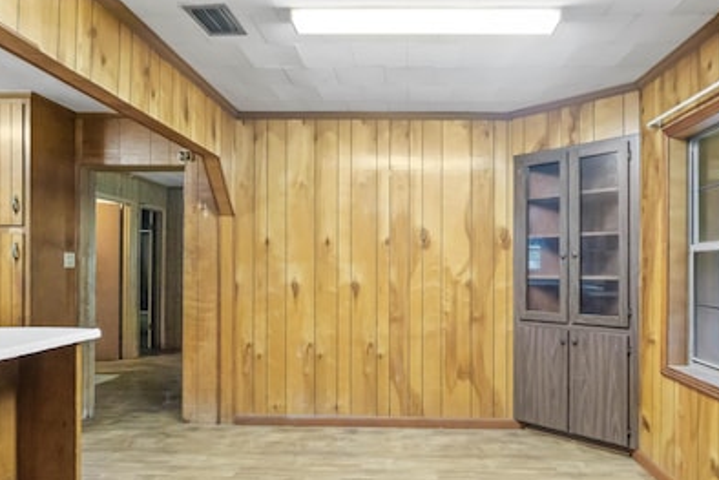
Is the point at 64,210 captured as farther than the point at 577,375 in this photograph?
Yes

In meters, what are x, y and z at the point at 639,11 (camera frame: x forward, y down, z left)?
(2.64, -1.07, -1.32)

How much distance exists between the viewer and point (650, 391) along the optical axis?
3409 mm

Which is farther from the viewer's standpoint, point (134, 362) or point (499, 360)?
point (134, 362)

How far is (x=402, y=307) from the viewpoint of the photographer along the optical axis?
4469 millimetres

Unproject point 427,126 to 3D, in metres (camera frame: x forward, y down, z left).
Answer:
(4.52, -0.89, -0.55)

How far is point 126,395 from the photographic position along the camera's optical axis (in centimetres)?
557

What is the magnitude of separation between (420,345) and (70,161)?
10.3 feet

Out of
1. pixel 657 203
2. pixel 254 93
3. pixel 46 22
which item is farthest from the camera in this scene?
pixel 254 93

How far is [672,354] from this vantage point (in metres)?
3.18

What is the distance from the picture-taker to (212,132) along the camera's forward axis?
415 centimetres

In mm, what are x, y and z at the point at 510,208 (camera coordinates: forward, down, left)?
(4382, -237, -1185)

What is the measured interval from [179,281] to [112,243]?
4.43 ft

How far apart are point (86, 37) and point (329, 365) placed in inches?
113

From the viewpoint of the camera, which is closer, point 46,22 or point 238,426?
point 46,22

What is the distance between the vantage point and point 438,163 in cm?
449

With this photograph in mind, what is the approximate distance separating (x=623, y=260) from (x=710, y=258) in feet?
1.97

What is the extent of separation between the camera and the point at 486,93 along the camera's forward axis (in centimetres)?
393

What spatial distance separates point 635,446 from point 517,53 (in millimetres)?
2575

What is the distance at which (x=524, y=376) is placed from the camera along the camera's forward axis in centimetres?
422

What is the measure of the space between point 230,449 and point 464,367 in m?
1.83

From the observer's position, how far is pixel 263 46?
3.21 meters

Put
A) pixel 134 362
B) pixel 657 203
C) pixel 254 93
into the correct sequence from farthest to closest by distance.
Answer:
1. pixel 134 362
2. pixel 254 93
3. pixel 657 203
